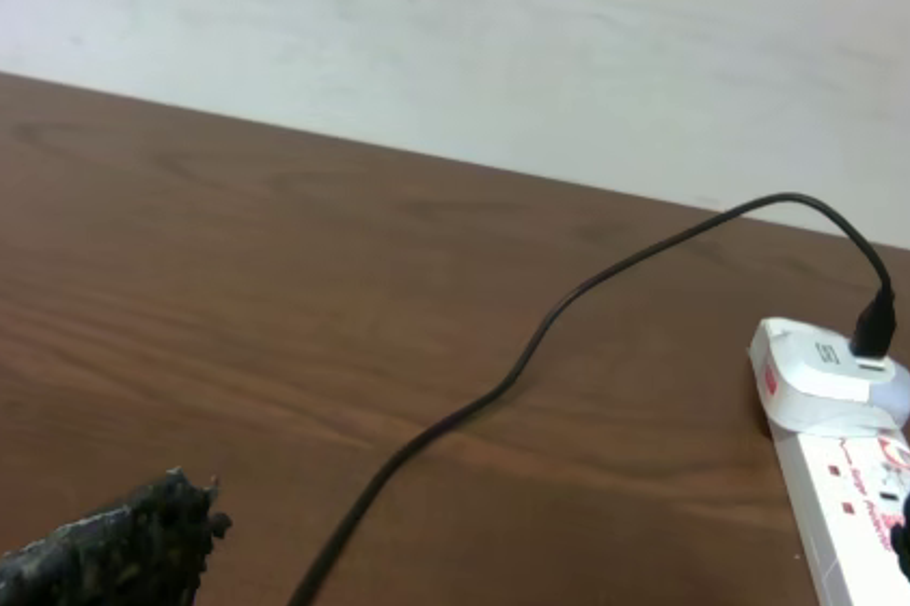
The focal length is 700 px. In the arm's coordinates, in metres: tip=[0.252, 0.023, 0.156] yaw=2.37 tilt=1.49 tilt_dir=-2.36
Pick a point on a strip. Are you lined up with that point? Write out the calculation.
Strip: at (852, 525)
Going straight down, the gripper lands: below the picture
Error right in the picture ≈ 0.150 m
Error up in the picture ≈ 0.139 m
Picture right, in the arm's axes = (cos(yaw), sin(yaw)) = (cos(2.37), sin(2.37)) = (-0.717, 0.697)
Picture up, in the arm's axes = (-sin(yaw), cos(yaw)) = (-0.697, -0.717)
Move = error right · picture right + error up · picture up = 0.150 · (-0.717, 0.697) + 0.139 · (-0.697, -0.717) = (-0.204, 0.005) m
New position = tip + move = (0.252, 0.023) + (-0.204, 0.005) = (0.048, 0.028) m
Distance to move = √((-0.204)² + 0.005²) = 0.204 m
Lined up (within 0.02 m)? 0.204 ≥ 0.02, so no
